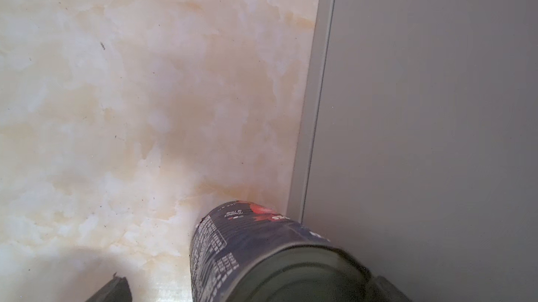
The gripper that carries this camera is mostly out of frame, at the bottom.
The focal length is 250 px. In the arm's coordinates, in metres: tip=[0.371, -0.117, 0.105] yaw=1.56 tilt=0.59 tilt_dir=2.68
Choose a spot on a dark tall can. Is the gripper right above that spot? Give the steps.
Dark tall can: pixel (279, 286)
Where the gripper would land: (242, 295)
Error right in the picture ≈ 0.010 m
Error up in the picture ≈ 0.006 m
Picture right, in the arm's axes = (cos(yaw), sin(yaw)) = (cos(1.56), sin(1.56)) = (0.011, 1.000)
Picture up, in the arm's axes = (-sin(yaw), cos(yaw)) = (-1.000, 0.011)
Move = error right · picture right + error up · picture up = 0.010 · (0.011, 1.000) + 0.006 · (-1.000, 0.011) = (-0.006, 0.010) m
Goal = tip + move = (0.371, -0.117) + (-0.006, 0.010) = (0.365, -0.107) m
Distance to move = √((-0.006)² + 0.010²) = 0.012 m
Lined up (within 0.02 m)? 0.012 < 0.02, so yes
